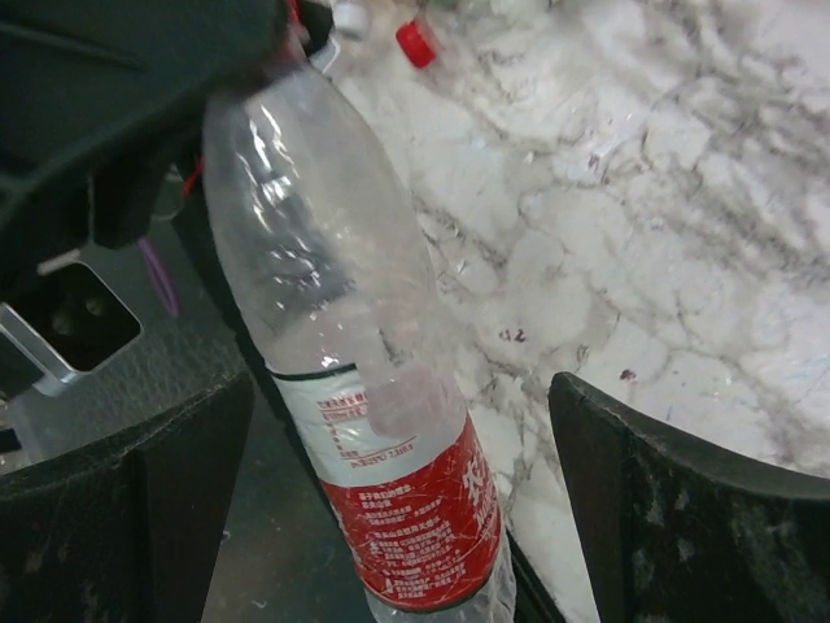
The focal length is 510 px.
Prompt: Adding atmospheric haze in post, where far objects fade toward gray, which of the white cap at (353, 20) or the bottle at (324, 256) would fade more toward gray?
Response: the white cap

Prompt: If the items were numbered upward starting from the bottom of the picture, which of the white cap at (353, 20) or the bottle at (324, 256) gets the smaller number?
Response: the bottle

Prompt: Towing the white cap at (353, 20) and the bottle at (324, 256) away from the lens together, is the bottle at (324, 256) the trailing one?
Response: yes

